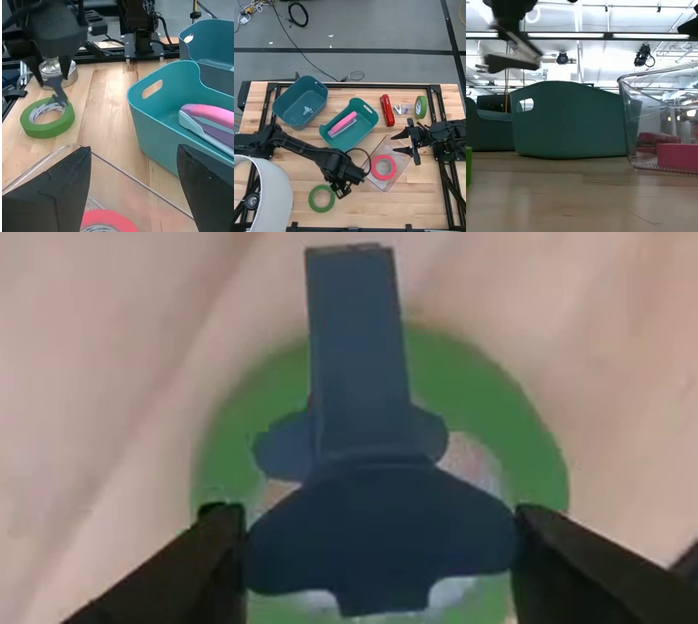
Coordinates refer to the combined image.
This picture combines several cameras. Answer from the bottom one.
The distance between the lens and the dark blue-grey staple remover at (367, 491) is 0.101 m.
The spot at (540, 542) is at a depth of 0.096 m.
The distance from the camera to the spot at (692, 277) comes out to 0.245 m.
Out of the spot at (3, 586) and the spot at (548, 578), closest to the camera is the spot at (548, 578).
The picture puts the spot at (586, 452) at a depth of 0.272 m.
